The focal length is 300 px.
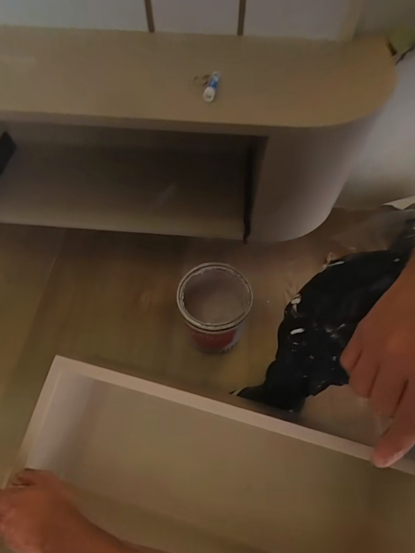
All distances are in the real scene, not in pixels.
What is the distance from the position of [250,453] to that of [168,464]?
175mm

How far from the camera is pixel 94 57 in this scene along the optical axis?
0.623 m

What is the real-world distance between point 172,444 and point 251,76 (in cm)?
81.1

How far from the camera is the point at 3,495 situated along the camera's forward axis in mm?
415

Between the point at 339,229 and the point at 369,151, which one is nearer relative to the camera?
the point at 369,151

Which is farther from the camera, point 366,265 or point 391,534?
point 391,534

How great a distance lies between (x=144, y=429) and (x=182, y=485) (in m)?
0.134

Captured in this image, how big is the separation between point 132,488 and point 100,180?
695 mm

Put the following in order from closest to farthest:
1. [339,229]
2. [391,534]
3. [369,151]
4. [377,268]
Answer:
[377,268] < [391,534] < [369,151] < [339,229]

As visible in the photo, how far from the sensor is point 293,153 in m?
0.512

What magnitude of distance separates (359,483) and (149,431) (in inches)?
17.33

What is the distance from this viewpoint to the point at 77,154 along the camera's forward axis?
730 mm

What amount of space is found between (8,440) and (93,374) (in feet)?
1.525

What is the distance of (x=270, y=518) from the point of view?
0.586 m

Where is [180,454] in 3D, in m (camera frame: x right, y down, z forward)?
(-0.058, 0.381, 0.638)

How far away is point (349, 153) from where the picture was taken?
586mm

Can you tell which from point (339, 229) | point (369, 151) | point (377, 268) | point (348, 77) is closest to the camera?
point (377, 268)

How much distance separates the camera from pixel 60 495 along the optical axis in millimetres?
399

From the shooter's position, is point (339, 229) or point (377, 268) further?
point (339, 229)

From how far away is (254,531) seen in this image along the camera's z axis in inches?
22.65

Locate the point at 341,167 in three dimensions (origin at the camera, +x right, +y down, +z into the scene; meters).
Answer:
(0.276, -0.223, 0.617)

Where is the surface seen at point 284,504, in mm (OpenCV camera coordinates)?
(154, 457, 596)

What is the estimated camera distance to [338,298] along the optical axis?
1.091 feet
